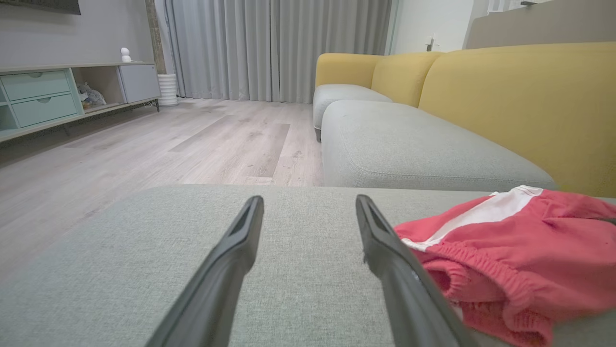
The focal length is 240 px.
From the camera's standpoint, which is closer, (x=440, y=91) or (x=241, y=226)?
(x=241, y=226)

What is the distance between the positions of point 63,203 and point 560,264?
141.9cm

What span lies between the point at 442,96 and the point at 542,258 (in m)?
1.303

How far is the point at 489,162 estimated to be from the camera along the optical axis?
1.939 ft

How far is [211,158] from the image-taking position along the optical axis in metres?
1.427

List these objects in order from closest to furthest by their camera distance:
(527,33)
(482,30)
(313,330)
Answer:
(313,330), (527,33), (482,30)

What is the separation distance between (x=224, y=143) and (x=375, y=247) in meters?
1.732

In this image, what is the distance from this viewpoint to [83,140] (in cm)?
161.9

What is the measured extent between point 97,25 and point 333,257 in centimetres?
300.3

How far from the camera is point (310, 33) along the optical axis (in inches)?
122.09

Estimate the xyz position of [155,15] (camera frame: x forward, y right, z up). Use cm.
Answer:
(246.2, -165.7, 183.1)

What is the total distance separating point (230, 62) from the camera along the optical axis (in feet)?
10.641

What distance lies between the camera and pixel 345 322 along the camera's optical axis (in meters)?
0.175

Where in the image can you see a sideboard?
[43, 96]

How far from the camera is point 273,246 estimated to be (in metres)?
0.248

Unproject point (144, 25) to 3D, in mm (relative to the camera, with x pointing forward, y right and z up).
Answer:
(2592, -1871, 1807)

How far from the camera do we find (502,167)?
0.574 metres

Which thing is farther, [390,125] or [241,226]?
[390,125]
